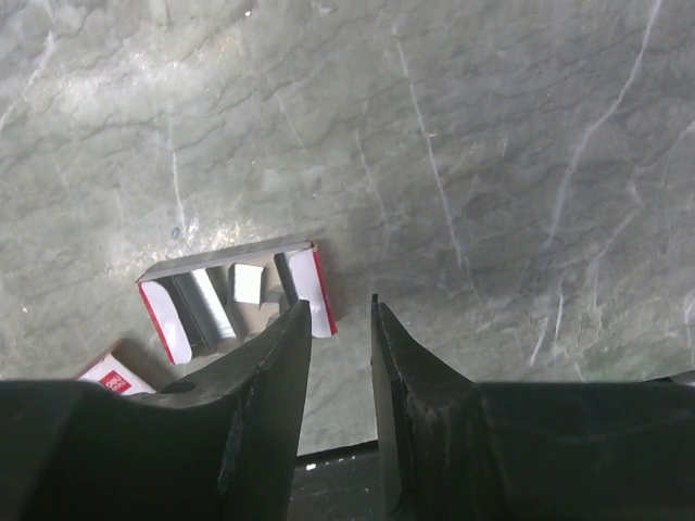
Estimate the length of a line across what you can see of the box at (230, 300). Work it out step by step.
Real span: about 6.9 cm
Opposite edges: (150, 316), (324, 283)
Apparent span = sqrt((324 - 150)^2 + (316 - 283)^2) = 177 px
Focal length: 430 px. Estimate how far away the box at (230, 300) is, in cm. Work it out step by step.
Distance from the camera = focal length * real span / apparent span = 430 * 6.9 / 177 = 16.8 cm
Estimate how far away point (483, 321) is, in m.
0.18
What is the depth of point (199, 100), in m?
0.14
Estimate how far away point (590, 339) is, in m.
0.18
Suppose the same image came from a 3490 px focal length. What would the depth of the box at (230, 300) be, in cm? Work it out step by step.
Distance from the camera = focal length * real span / apparent span = 3490 * 6.9 / 177 = 136.1 cm
